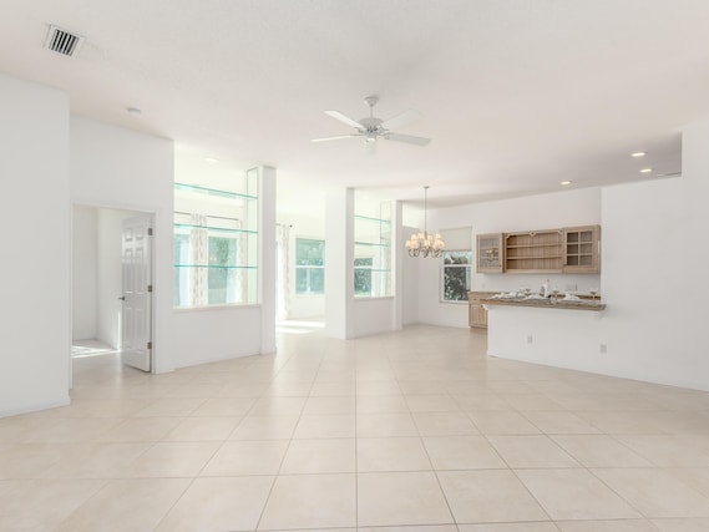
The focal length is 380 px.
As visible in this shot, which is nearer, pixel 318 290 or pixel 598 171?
pixel 598 171

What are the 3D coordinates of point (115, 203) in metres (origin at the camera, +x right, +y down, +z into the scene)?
(-2.99, -0.78, 4.76)

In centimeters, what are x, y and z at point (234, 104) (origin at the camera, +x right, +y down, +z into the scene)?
(-127, -173, 404)

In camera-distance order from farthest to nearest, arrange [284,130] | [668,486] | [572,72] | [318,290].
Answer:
[318,290] > [284,130] > [572,72] > [668,486]

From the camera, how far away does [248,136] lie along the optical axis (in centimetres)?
497

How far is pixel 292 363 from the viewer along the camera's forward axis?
5868mm

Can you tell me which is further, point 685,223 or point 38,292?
point 685,223

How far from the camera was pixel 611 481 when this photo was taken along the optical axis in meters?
2.47

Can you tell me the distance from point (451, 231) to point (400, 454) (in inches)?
317

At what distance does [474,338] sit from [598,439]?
5122 millimetres

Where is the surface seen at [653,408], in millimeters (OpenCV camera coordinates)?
(3099, 1470, 3869)

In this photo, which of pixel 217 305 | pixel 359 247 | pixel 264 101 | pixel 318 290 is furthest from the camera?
pixel 318 290

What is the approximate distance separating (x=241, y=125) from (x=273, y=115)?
0.54 meters

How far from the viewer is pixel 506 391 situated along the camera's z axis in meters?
4.41

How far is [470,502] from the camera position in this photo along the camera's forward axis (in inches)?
88.7

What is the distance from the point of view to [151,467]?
268 centimetres

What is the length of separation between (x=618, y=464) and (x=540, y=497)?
0.87 meters

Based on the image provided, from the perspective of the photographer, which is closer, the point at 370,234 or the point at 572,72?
the point at 572,72

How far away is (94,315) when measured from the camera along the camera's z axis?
7.88 metres

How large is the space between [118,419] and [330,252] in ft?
17.6

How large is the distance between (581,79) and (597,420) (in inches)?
126

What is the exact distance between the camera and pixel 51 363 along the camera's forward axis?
12.7 feet

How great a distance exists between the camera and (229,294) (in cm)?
623
